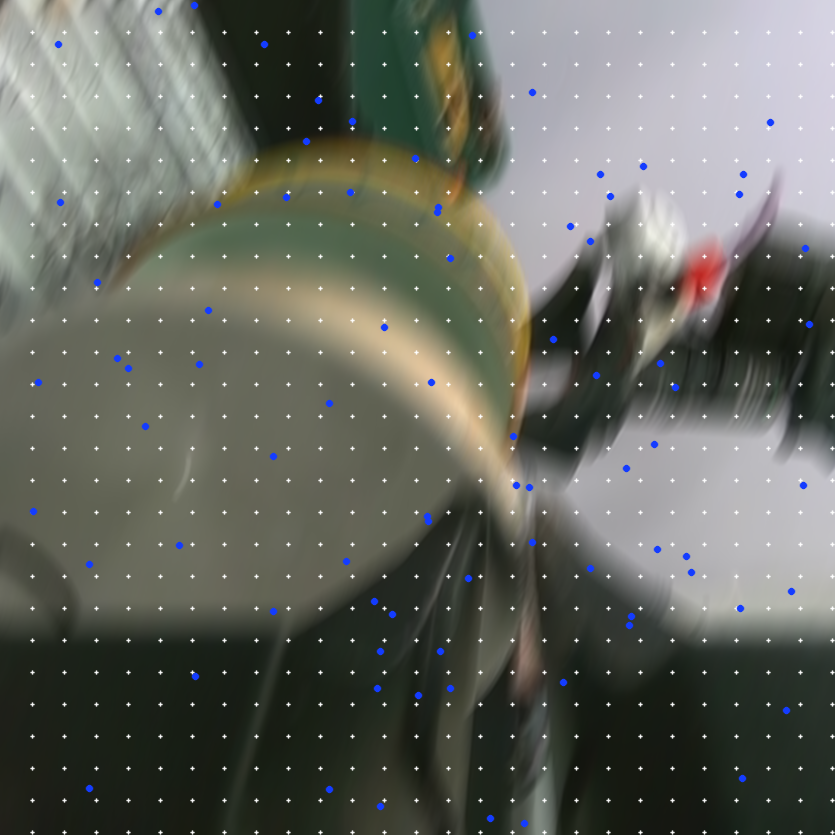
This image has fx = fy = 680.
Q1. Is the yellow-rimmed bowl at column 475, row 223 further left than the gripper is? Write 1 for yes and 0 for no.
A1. 1

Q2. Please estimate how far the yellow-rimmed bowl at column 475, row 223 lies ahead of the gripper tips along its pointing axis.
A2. 104 mm in the pointing direction.

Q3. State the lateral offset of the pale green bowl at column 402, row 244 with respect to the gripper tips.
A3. Close to 27 mm to the left.

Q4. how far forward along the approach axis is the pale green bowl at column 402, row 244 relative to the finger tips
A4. Approximately 70 mm.

